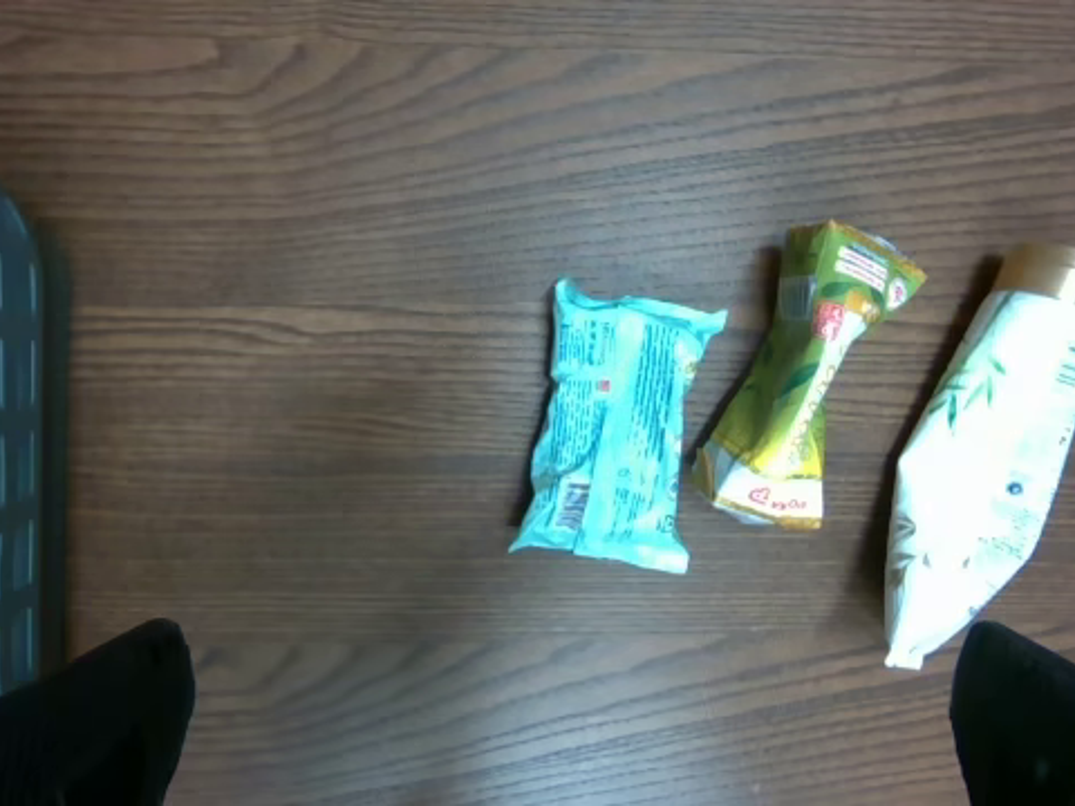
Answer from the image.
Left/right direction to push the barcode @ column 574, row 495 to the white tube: right.
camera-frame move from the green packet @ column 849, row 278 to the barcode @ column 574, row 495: 11.1 cm to the left, 9.2 cm down and 3.5 cm forward
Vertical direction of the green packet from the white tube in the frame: up
